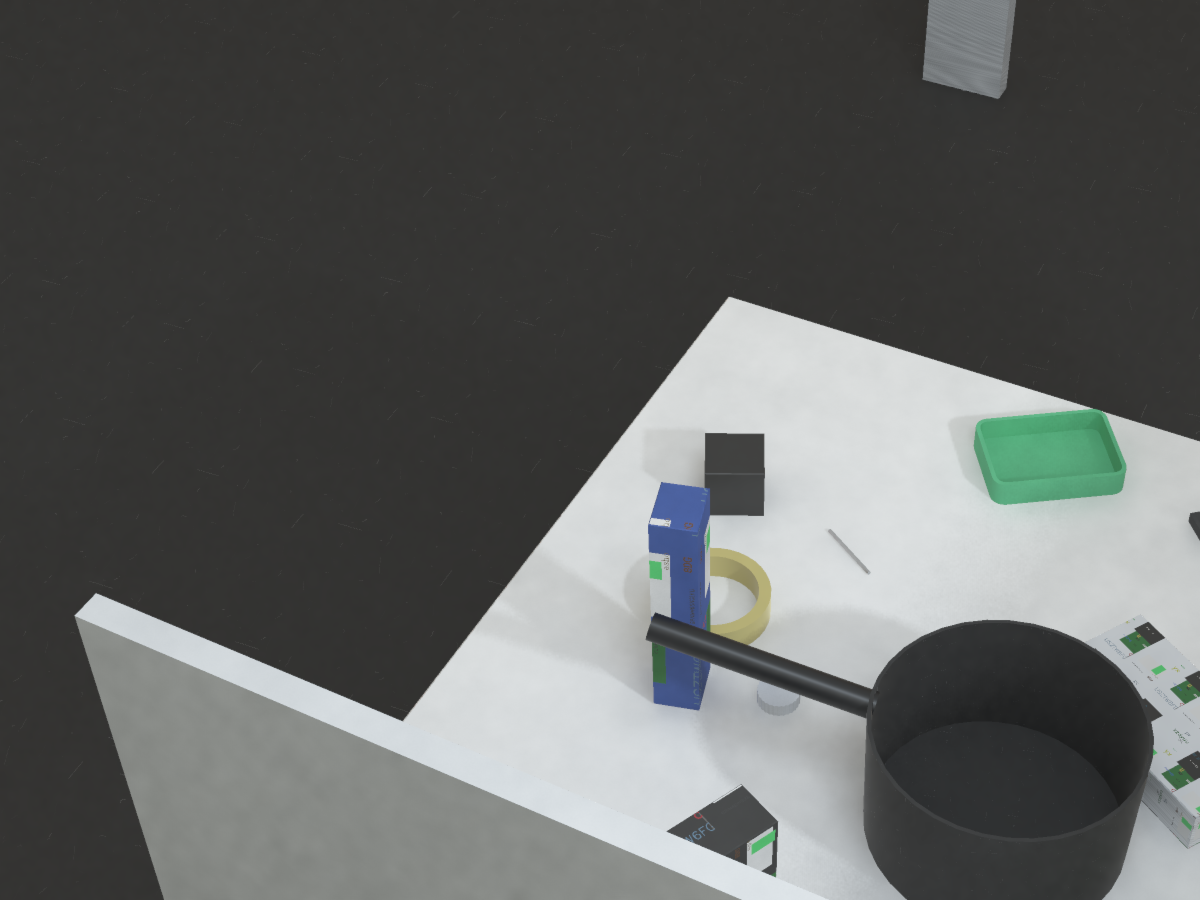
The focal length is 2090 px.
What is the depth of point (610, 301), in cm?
304.1
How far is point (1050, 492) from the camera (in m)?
1.787
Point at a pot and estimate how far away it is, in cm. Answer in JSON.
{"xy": [981, 756], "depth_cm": 159.2}
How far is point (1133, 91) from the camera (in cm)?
337.8
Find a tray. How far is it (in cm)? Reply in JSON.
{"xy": [1049, 456], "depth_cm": 182.9}
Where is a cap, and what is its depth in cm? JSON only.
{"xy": [776, 699], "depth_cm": 163.1}
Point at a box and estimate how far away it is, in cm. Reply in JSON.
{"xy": [680, 587], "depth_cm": 154.6}
